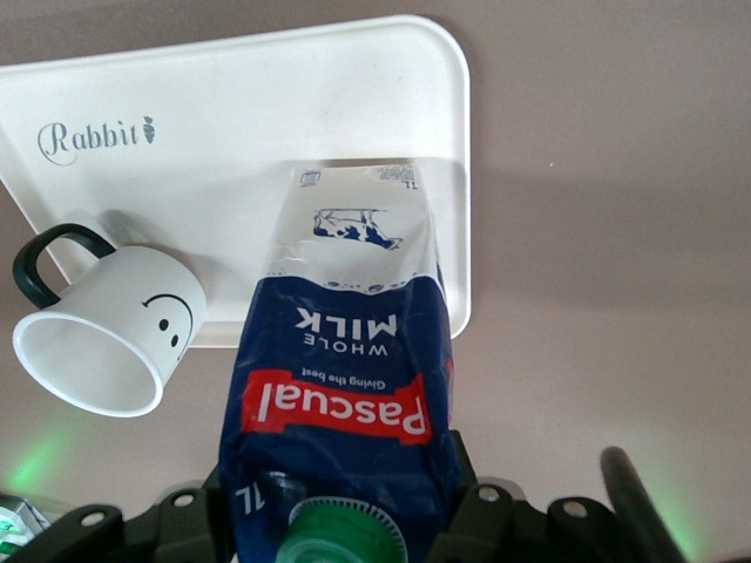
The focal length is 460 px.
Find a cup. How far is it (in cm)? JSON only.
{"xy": [123, 305], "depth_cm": 27.9}
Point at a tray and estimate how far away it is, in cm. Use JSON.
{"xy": [168, 149], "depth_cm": 28.7}
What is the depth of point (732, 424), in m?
0.38
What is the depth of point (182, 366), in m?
0.42
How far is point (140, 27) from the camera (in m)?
0.25
